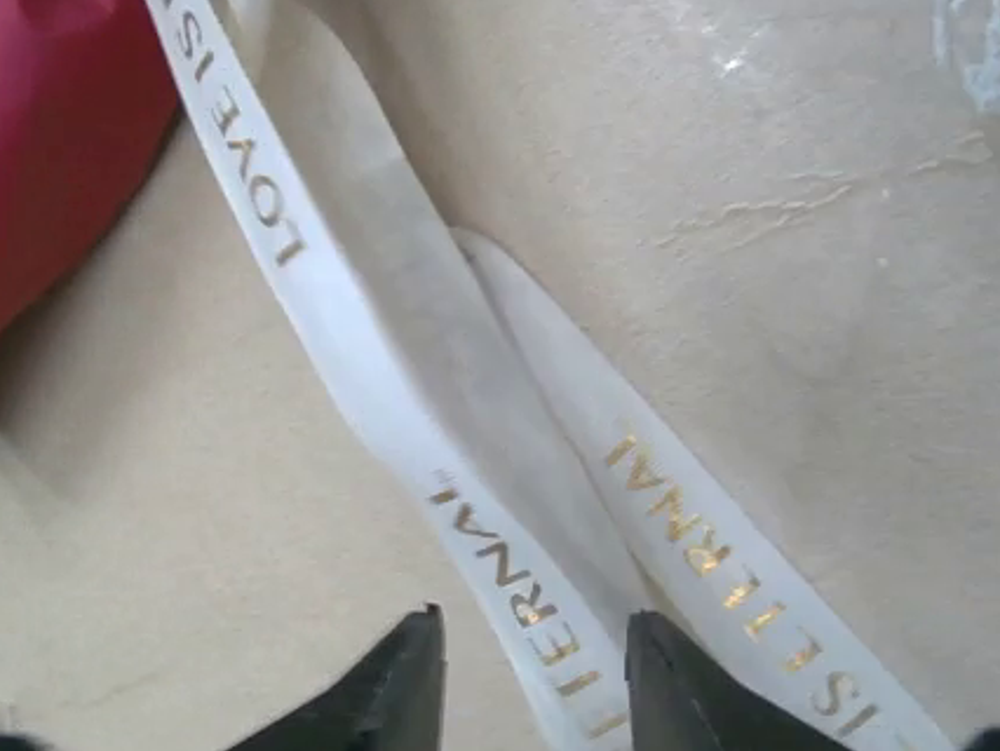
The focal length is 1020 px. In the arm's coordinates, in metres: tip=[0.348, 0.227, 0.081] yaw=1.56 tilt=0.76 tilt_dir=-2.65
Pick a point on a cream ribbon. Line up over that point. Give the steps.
Cream ribbon: at (564, 494)
Spot straight below the gripper: (675, 531)
Error right in the picture ≈ -0.021 m
Error up in the picture ≈ 0.008 m
Picture right, in the arm's axes = (cos(yaw), sin(yaw)) = (cos(1.56), sin(1.56)) = (0.011, 1.000)
Picture up, in the arm's axes = (-sin(yaw), cos(yaw)) = (-1.000, 0.011)
Move = error right × picture right + error up × picture up = -0.021 × (0.011, 1.000) + 0.008 × (-1.000, 0.011) = (-0.008, -0.021) m
Target = tip + move = (0.348, 0.227) + (-0.008, -0.021) = (0.340, 0.206) m
Length of the move = √((-0.008)² + (-0.021)²) = 0.022 m
Lined up to begin with (within 0.02 m)? 0.022 ≥ 0.02, so no
